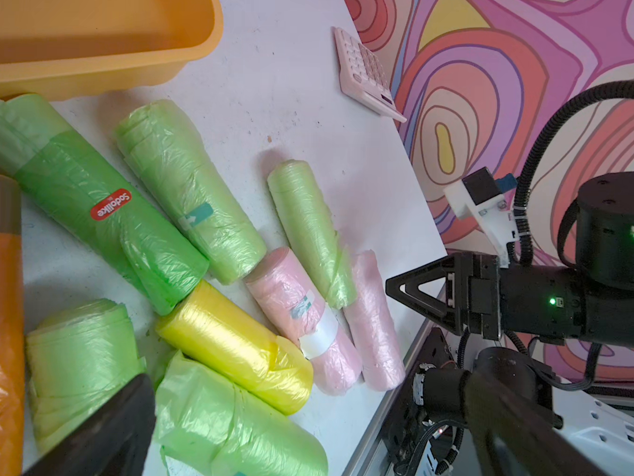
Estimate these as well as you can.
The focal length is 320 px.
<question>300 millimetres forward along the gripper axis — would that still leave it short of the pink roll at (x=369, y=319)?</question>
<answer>No</answer>
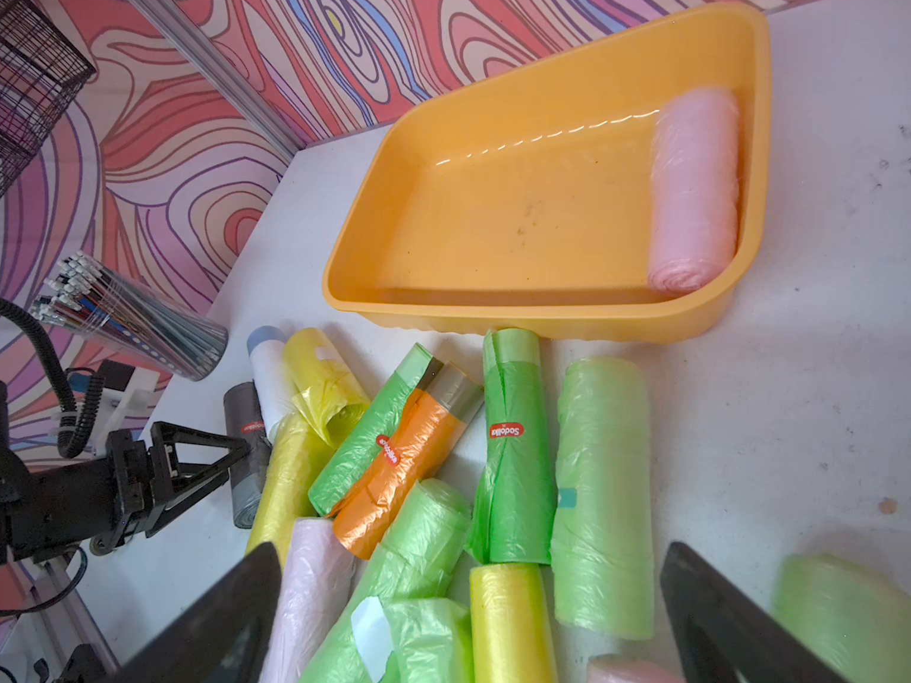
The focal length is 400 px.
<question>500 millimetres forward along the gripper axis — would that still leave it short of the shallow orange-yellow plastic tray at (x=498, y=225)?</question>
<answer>No</answer>
